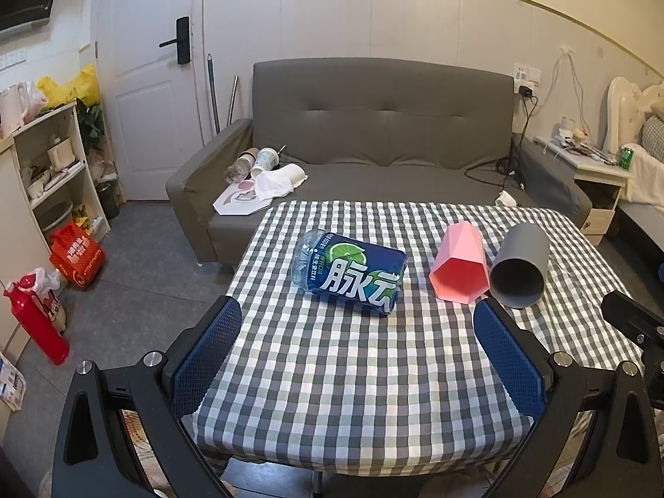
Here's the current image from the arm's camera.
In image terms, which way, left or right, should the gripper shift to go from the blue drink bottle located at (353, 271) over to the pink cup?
right
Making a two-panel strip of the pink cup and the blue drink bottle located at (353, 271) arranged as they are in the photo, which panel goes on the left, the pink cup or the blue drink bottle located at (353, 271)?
the blue drink bottle
